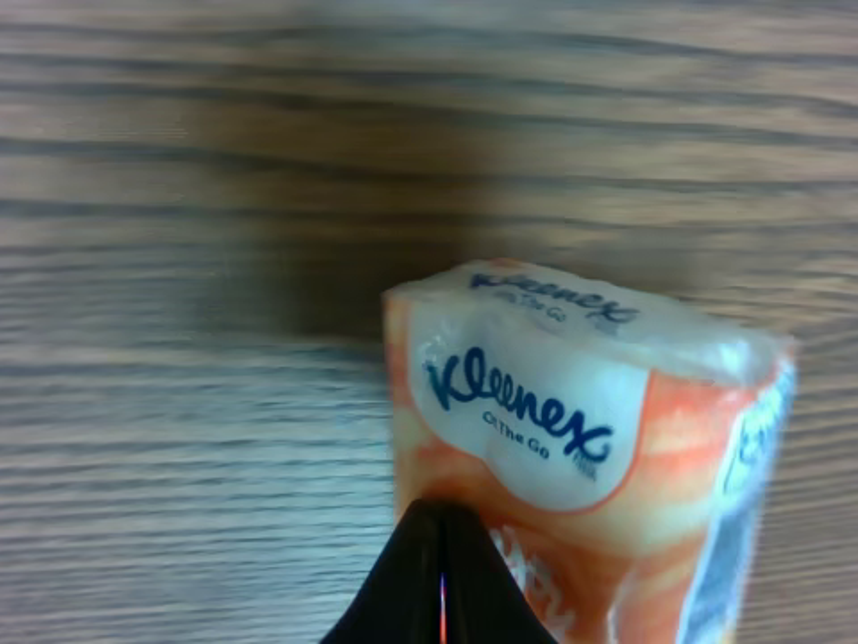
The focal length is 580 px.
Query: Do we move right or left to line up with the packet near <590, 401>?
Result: Right.
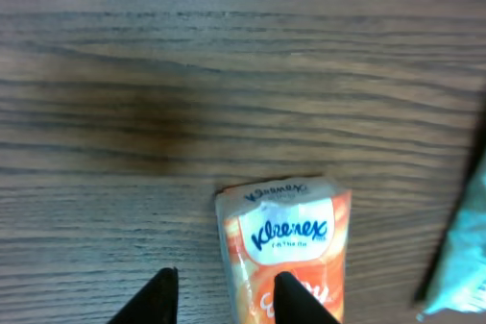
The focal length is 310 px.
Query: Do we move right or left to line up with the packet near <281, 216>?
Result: Right.
